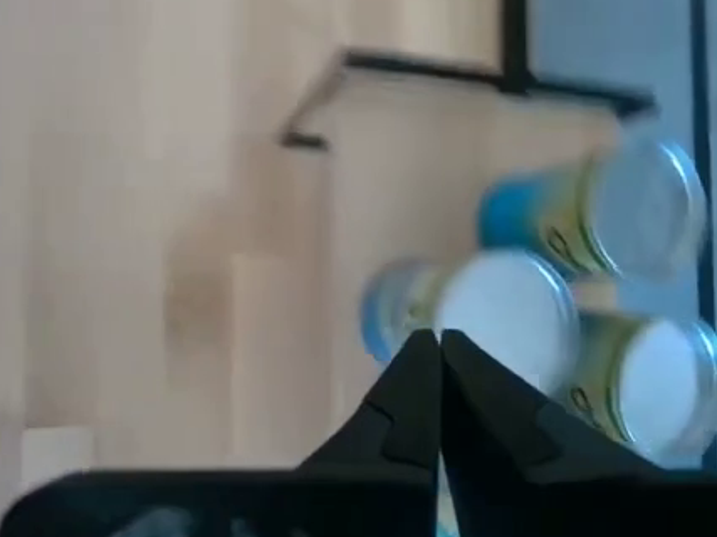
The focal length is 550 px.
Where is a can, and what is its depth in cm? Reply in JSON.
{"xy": [607, 213], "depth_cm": 24.4}
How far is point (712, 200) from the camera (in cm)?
170.4
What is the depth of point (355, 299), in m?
0.303
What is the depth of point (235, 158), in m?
0.425
